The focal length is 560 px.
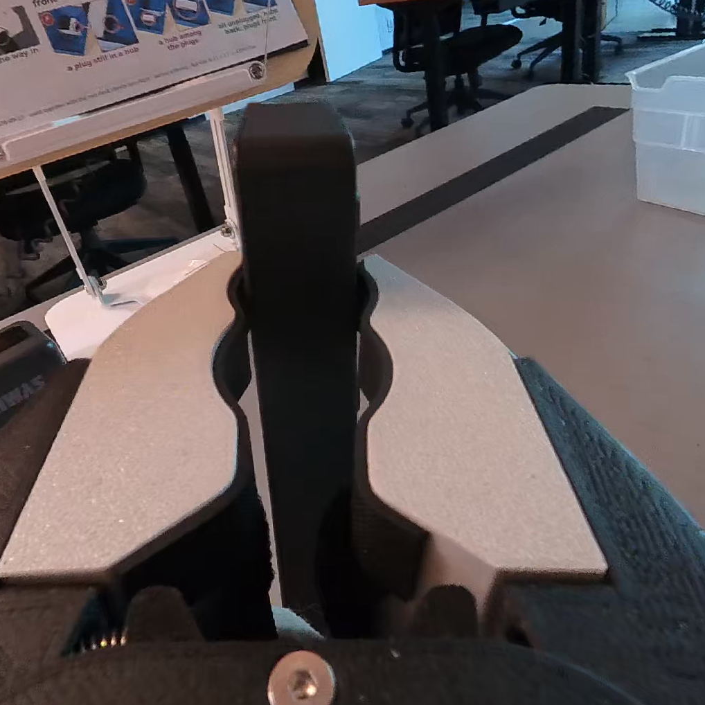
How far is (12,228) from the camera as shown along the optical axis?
1.620 metres

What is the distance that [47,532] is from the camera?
6.6cm

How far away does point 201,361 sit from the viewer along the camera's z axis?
91mm

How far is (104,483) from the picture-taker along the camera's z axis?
0.072m

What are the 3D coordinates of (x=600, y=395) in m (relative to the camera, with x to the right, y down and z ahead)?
(0.125, 0.019, 0.302)

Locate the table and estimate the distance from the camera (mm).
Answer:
(650, 359), 318 mm

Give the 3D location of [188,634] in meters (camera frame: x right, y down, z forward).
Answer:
(-0.017, 0.028, 0.058)

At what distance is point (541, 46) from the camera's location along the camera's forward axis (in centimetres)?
369.9

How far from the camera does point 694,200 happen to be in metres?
0.431

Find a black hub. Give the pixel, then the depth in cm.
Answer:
[293, 186], 9.6 cm

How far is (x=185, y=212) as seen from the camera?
2784 millimetres

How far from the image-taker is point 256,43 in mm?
400

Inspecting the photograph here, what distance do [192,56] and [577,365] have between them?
33.1 cm
